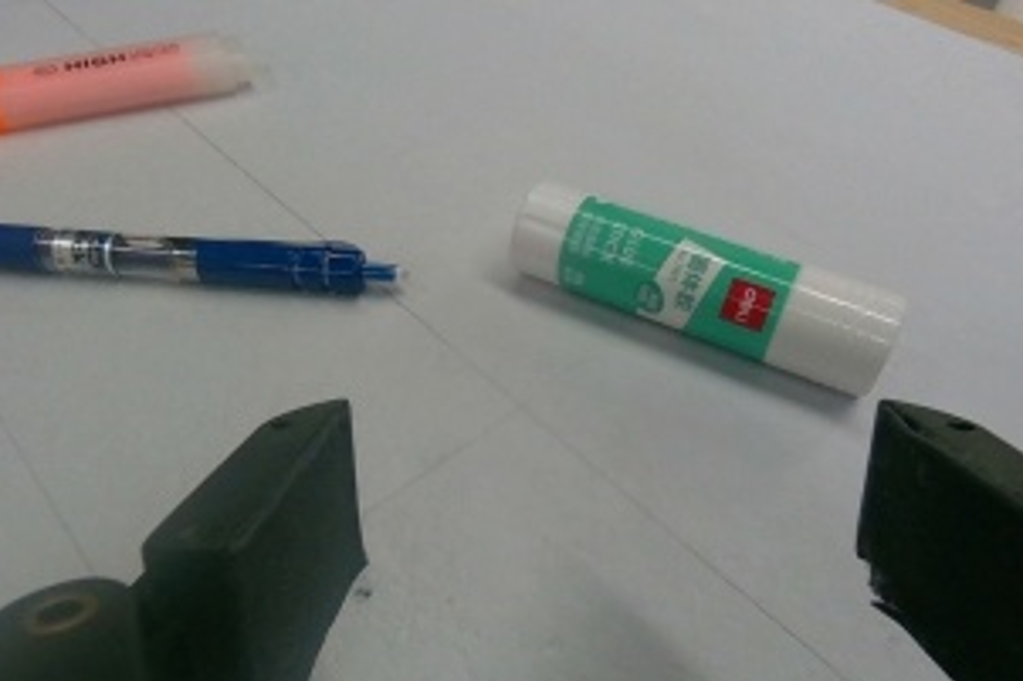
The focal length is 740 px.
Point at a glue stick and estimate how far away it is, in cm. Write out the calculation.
Position in the image: (780, 313)
Opposite edges: (521, 217), (887, 349)
Apparent size = √((887 - 521)² + (349 - 217)²) = 389 px
Physical size ≈ 9.4 cm
Distance from the camera = focal length × physical size / apparent size = 740 × 9.4 / 389 = 17.9 cm
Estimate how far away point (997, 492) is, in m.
0.074
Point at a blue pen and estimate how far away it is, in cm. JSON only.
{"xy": [323, 265], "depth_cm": 19.4}
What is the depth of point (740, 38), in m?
0.316
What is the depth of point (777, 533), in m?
0.158
